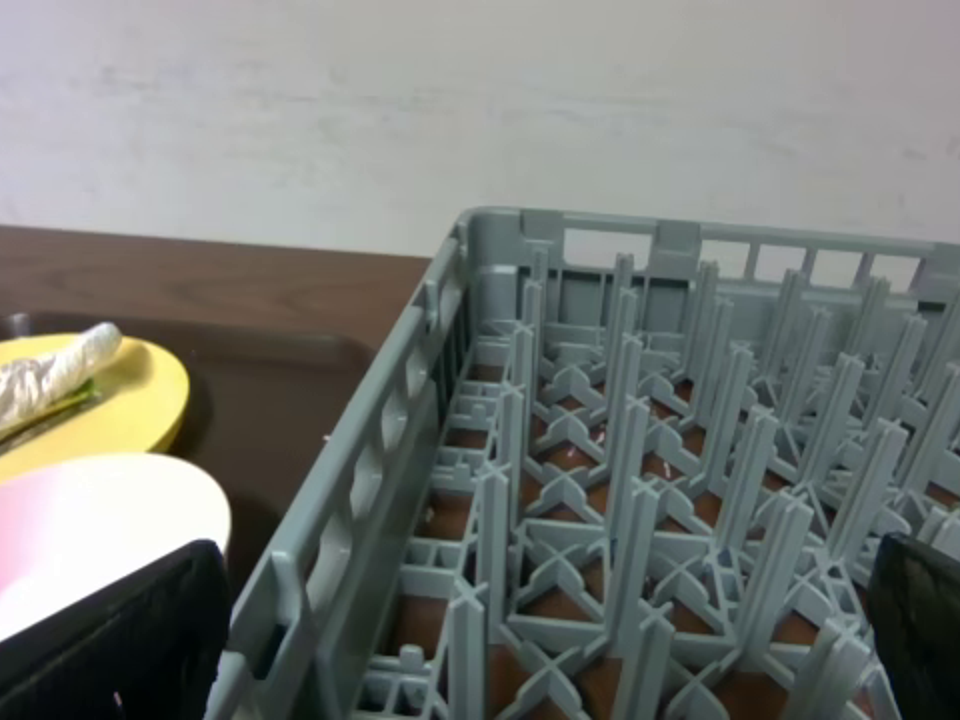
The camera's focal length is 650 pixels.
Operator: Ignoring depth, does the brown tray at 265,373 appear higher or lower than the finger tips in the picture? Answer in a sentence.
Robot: In the picture, the brown tray at 265,373 appears higher than the finger tips.
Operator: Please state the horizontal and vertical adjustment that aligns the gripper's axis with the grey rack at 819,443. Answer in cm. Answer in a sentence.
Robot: To center the grey rack at 819,443 on the tool axis, the gripper moves 14.7 centimetres to the right and 11.0 centimetres down.
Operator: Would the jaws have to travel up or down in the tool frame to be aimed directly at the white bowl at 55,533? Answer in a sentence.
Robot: For pointing at the white bowl at 55,533, the required vertical shift in the gripper frame is down.
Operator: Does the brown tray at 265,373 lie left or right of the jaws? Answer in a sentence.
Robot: With the gripper as reference, the brown tray at 265,373 sits to the left.
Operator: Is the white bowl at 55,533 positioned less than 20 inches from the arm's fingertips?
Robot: Yes.
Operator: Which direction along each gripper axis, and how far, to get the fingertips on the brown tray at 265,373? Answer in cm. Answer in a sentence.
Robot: The fingertips will meet the brown tray at 265,373 after a gripper-frame move of 18.4 centimetres to the left, 12.0 centimetres down and 31.9 centimetres forward.
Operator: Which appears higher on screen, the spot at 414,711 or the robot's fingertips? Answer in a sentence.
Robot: In the image, the robot's fingertips appear higher than the spot at 414,711.
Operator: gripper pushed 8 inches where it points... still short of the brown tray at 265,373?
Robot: Yes.
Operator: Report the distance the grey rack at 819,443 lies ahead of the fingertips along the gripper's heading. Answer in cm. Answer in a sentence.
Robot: In the pointing direction, the distance still to close between the jaws and the grey rack at 819,443 is 21.9 centimetres.
